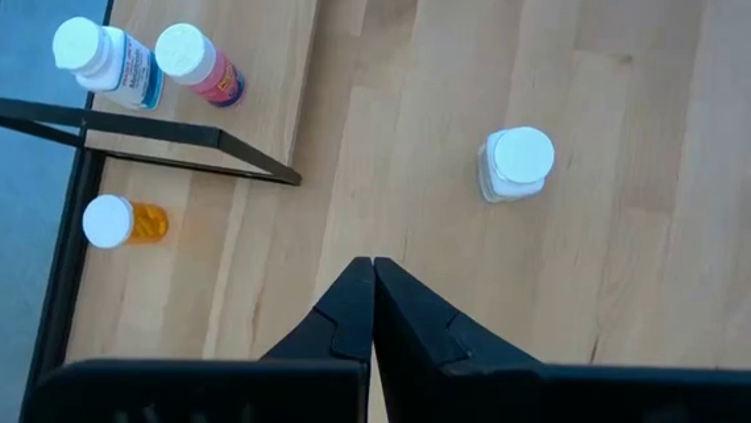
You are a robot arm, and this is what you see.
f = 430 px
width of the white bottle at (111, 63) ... 50 mm.
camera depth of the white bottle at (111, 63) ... 318 mm.
